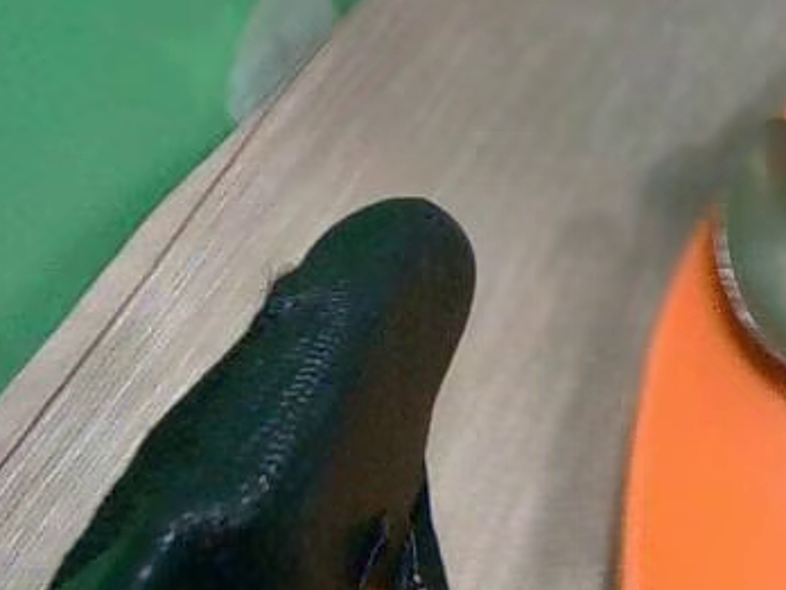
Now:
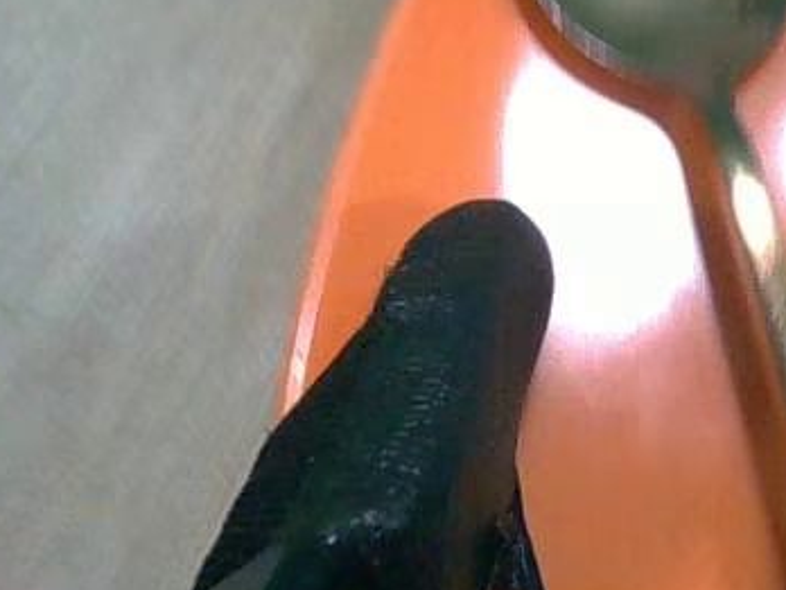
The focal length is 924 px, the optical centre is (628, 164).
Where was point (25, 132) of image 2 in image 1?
hidden
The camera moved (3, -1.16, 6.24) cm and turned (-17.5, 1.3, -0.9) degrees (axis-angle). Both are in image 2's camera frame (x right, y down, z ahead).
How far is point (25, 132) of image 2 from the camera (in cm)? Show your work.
Same point in image 1: hidden, so can't triangulate
Depth: about 14.0 cm
